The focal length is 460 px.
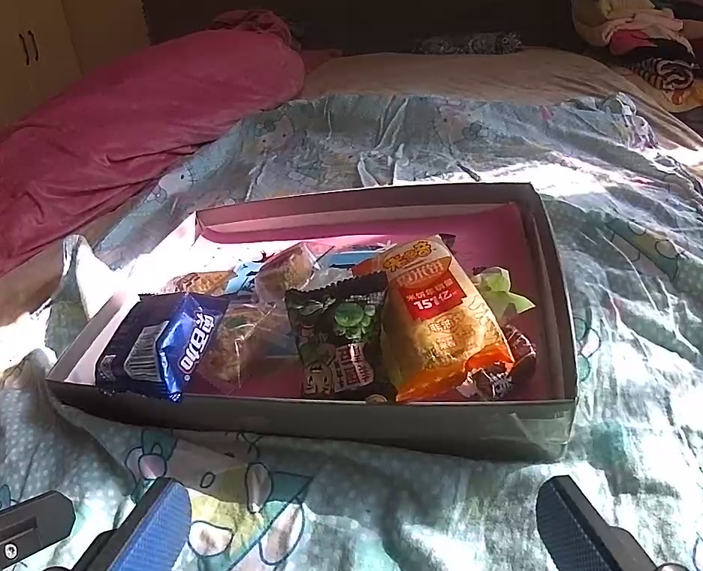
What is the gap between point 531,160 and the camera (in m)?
0.49

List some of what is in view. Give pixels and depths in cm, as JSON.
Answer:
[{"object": "orange pack", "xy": [440, 317], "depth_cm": 18.8}, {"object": "blue cookie pack", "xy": [161, 347], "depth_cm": 20.7}, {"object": "pink blanket", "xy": [71, 157], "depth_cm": 63.0}, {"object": "dark green pack", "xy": [342, 338], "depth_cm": 20.6}, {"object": "cartoon-print quilt", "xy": [671, 353], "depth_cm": 21.8}]

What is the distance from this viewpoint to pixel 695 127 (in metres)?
1.14

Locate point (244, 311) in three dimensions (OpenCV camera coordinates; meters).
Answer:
(-0.057, 0.013, 0.242)

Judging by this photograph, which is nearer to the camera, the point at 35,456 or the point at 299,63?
the point at 35,456

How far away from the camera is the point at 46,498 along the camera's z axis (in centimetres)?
12.7

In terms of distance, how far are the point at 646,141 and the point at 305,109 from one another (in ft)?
1.67

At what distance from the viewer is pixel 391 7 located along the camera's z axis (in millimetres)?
1772

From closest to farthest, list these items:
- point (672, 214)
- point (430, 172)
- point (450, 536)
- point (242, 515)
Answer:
point (450, 536) < point (242, 515) < point (672, 214) < point (430, 172)

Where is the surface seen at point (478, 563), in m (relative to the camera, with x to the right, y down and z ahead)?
(0.049, 0.106, 0.150)

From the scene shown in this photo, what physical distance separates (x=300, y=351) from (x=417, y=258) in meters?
0.07

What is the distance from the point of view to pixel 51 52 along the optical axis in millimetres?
2144

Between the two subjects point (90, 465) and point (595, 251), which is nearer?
point (90, 465)

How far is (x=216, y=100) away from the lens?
869mm

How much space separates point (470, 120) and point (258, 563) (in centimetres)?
56.5

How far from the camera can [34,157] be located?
61.1 cm

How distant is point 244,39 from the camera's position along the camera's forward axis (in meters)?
0.95

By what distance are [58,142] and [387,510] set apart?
76.3 cm
